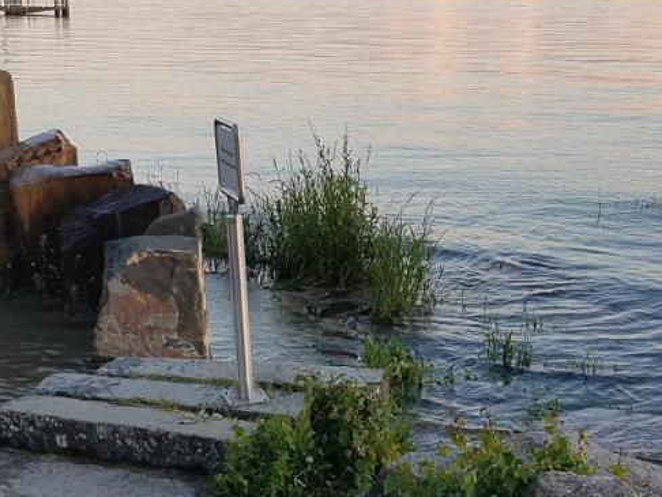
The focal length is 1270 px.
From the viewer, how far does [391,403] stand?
7790mm

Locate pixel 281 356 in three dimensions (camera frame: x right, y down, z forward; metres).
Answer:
(-0.42, 0.91, 10.67)

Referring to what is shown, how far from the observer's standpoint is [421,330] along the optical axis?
12158 millimetres

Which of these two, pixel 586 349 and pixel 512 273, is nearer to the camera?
pixel 586 349

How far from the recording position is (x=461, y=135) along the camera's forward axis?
28213mm

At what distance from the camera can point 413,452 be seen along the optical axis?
7428mm

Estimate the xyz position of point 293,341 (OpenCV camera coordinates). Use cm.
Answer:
(-33, 83, 1130)

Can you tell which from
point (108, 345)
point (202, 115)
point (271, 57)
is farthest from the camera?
point (271, 57)

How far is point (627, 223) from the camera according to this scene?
18754 millimetres

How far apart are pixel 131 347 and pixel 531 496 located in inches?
208

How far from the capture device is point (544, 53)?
58.6 metres

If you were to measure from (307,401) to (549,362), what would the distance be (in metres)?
5.13

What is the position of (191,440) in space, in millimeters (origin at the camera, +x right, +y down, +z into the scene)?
(-718, 988, 6466)

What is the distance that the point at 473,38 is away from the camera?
72271mm

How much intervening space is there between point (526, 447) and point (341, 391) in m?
1.07

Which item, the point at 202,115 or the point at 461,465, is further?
the point at 202,115

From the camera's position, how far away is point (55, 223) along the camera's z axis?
10.9 m

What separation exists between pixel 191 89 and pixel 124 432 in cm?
3123

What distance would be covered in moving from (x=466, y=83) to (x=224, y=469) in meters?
36.1

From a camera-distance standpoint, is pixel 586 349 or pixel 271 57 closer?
pixel 586 349

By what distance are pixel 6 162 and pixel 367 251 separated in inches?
156

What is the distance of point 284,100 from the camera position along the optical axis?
113 ft

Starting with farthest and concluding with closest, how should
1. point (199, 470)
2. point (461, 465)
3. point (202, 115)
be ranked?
point (202, 115), point (199, 470), point (461, 465)
